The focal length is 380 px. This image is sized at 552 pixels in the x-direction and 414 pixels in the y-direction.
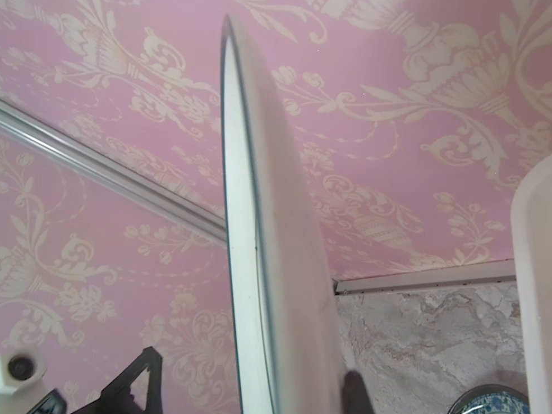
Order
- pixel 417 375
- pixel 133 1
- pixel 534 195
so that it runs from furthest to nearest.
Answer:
pixel 417 375, pixel 133 1, pixel 534 195

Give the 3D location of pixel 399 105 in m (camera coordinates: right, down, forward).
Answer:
(0.115, -0.088, 0.332)

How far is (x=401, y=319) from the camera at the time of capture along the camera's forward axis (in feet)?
1.98

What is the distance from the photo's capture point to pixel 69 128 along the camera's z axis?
2.258 ft

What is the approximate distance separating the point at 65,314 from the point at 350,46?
63.0 centimetres

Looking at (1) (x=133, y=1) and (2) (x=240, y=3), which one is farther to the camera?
(1) (x=133, y=1)

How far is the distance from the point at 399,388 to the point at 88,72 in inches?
22.95

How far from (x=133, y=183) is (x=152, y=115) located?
9.73 inches

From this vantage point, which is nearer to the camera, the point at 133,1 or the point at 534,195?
the point at 534,195

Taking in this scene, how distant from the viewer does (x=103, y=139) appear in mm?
679

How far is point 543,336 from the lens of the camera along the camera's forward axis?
22.2cm

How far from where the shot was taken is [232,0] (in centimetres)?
30.9

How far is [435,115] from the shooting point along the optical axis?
0.32 meters

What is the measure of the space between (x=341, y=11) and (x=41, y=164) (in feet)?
2.08

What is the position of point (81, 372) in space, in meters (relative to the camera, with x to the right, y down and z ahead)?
(-0.309, 0.248, 0.683)

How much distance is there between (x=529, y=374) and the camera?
0.22 m

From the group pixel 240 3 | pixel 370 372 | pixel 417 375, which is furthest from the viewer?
pixel 370 372

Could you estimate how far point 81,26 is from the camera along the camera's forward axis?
0.43 m

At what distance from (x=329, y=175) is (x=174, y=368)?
1.549 ft

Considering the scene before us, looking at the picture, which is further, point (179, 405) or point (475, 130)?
point (179, 405)

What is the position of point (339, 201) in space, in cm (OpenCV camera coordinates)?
(9.4, -0.9, 53.3)

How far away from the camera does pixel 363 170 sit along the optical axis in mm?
446

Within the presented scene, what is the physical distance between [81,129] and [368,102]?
0.53 meters
